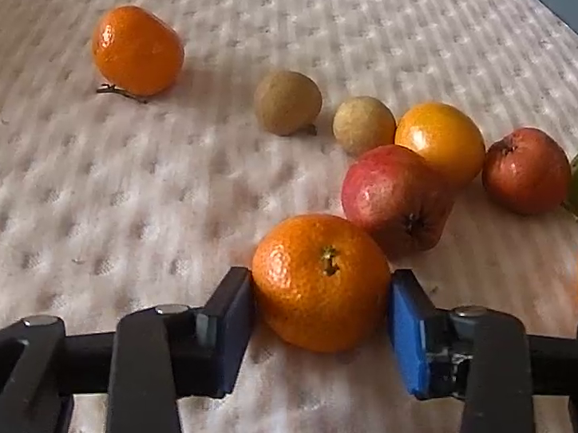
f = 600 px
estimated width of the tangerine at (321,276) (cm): 3.4
